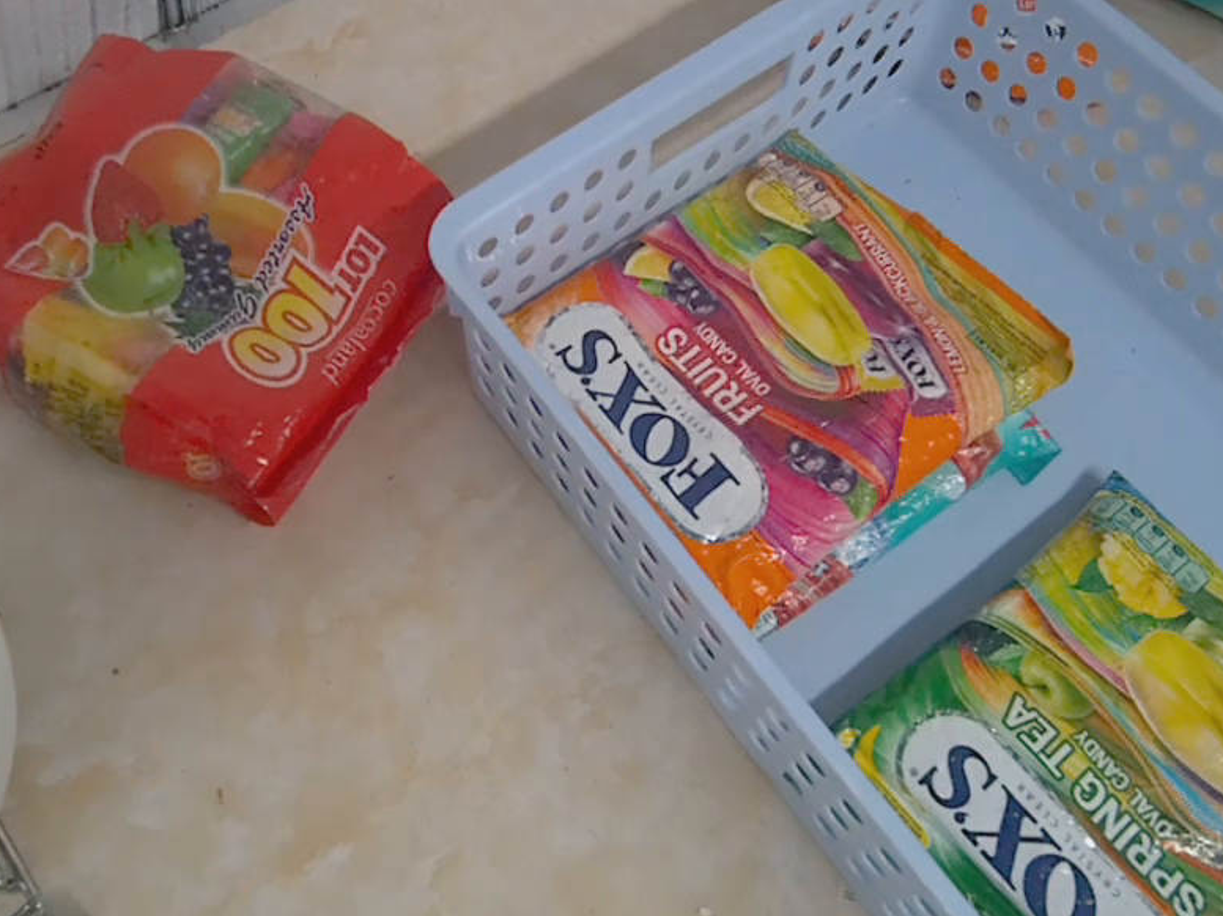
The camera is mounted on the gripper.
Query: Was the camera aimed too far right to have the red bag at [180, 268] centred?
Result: Yes.
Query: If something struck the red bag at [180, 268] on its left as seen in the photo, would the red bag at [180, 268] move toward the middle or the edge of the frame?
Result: The middle.
